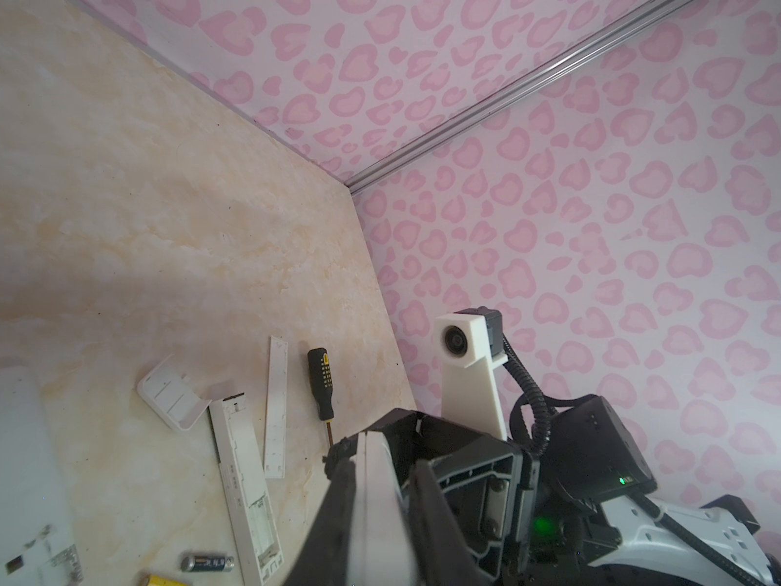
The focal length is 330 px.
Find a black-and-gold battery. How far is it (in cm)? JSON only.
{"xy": [194, 562], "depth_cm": 24.9}
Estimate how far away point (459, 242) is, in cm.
81.9
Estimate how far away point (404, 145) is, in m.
0.829
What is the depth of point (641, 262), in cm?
68.4
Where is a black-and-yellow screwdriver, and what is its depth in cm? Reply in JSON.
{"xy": [321, 379], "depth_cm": 44.6}
